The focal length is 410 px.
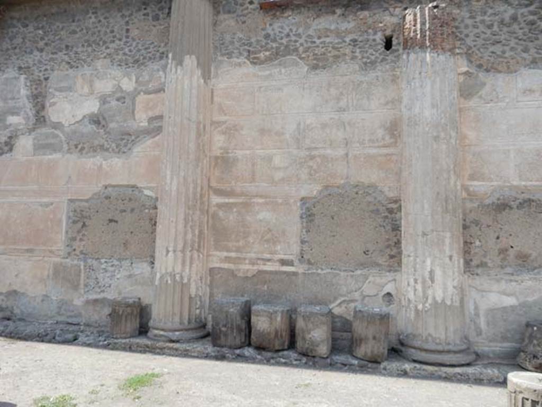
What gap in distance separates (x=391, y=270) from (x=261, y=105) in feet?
8.19

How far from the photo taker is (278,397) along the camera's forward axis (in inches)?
130

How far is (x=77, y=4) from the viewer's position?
5.92 metres

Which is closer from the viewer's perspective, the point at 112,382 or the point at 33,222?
the point at 112,382

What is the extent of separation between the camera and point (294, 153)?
4.93 metres

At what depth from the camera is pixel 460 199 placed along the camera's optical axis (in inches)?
171

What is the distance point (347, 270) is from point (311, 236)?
22.0 inches

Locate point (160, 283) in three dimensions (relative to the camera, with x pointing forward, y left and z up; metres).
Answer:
(4.79, 1.29, -0.94)

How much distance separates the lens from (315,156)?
487 centimetres

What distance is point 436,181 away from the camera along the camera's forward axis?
14.0 feet

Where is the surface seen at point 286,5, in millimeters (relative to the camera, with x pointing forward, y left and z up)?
(5195, -191, 2512)

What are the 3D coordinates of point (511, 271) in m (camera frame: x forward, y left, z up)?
(4.28, -2.51, -0.71)

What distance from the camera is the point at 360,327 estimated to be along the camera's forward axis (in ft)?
13.7

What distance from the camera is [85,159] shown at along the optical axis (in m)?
5.55

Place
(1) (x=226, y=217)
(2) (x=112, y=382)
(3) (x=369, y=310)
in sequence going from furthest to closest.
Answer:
(1) (x=226, y=217) → (3) (x=369, y=310) → (2) (x=112, y=382)

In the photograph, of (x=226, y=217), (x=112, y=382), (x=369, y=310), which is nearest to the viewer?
(x=112, y=382)

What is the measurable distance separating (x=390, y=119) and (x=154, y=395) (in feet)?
12.1

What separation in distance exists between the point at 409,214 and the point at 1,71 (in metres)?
6.13

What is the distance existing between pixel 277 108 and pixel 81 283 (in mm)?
3383

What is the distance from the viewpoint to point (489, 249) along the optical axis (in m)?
4.34

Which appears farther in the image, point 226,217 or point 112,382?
point 226,217

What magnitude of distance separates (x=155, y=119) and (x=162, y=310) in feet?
7.91
